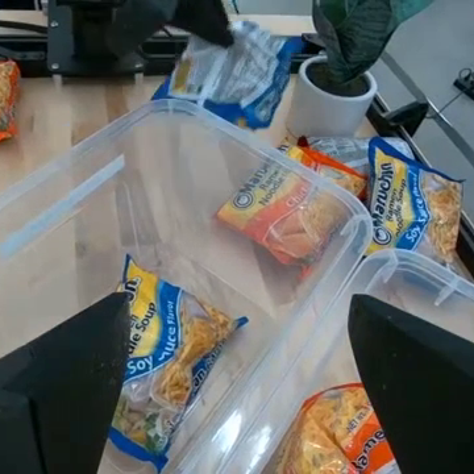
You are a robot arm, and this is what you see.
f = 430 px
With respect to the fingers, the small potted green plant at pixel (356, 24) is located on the right.
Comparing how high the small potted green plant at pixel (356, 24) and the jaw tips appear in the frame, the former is higher.
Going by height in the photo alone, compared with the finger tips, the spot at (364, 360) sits lower.
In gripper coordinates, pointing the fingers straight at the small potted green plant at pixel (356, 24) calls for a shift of 14.5 centimeters right and 10.8 centimeters up.
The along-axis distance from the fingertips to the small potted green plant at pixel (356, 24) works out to 38.5 centimeters.
